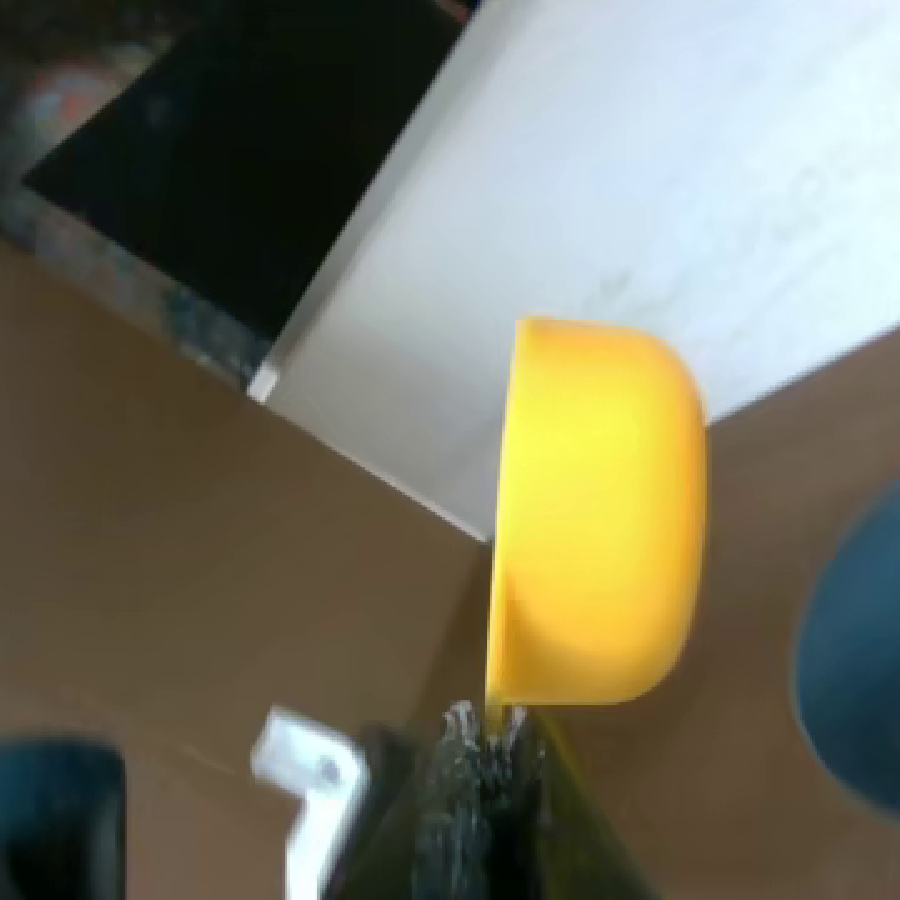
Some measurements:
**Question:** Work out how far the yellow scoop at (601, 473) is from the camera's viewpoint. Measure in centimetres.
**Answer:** Around 9.4 centimetres.

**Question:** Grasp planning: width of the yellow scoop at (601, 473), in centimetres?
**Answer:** About 2.5 centimetres across.

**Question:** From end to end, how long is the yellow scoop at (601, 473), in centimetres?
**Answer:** 4.8 centimetres end to end.

